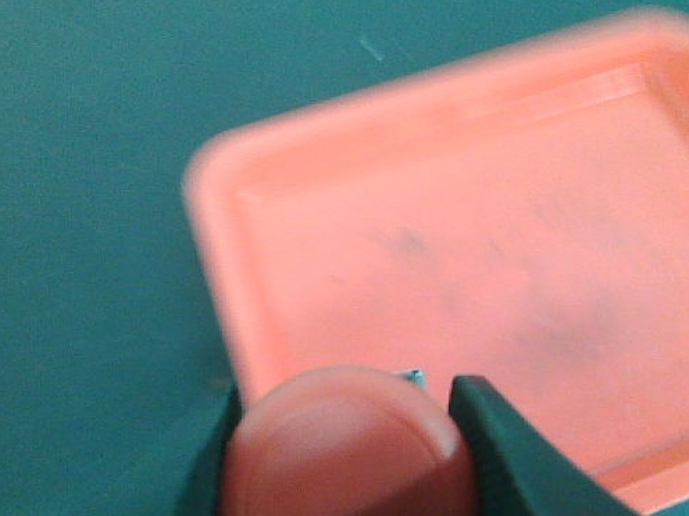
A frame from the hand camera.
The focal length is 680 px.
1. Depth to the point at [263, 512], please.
In this image, the depth of the point at [263, 512] is roughly 7.7 cm.
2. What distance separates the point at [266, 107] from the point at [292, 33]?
The point at [266, 107] and the point at [292, 33] sit about 6.3 cm from each other.
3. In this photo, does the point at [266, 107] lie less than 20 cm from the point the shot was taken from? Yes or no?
no
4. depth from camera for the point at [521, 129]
In camera coordinates, the point at [521, 129] has a depth of 41.7 cm.
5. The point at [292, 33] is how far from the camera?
Seen from the camera, the point at [292, 33] lies at a depth of 46.0 cm.
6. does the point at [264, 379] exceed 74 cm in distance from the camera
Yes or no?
no
